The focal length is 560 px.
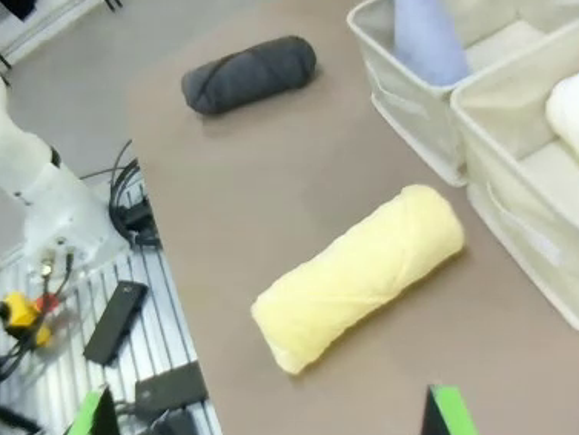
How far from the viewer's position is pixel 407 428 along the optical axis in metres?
0.475

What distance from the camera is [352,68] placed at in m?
0.826

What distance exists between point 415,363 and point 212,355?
0.227 m

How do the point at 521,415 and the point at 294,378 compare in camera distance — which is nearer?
the point at 521,415

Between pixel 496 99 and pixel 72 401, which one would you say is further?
pixel 72 401

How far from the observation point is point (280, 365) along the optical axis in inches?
20.61

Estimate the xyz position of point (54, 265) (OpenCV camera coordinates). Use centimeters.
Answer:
(-43.4, 8.5, 96.6)

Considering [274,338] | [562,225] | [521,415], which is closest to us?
[562,225]

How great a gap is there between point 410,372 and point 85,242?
687mm

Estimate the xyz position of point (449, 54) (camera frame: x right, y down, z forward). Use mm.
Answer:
(184, -188, 607)

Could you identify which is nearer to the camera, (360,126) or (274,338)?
(274,338)

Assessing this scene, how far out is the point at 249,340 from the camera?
59.9 centimetres

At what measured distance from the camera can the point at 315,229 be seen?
660 millimetres

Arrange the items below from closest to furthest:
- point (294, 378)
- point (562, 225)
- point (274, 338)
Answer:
1. point (562, 225)
2. point (274, 338)
3. point (294, 378)

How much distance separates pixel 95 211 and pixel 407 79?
0.663 meters

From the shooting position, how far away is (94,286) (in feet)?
3.155

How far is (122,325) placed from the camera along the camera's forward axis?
2.841 ft

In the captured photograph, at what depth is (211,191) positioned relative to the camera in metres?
0.773

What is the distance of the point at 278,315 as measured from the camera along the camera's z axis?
51.6 cm

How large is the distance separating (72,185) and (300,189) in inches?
18.55

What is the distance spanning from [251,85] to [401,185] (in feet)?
0.998

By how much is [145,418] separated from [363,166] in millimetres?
456

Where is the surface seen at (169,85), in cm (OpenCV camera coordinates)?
(-22.1, -24.8, 100.6)
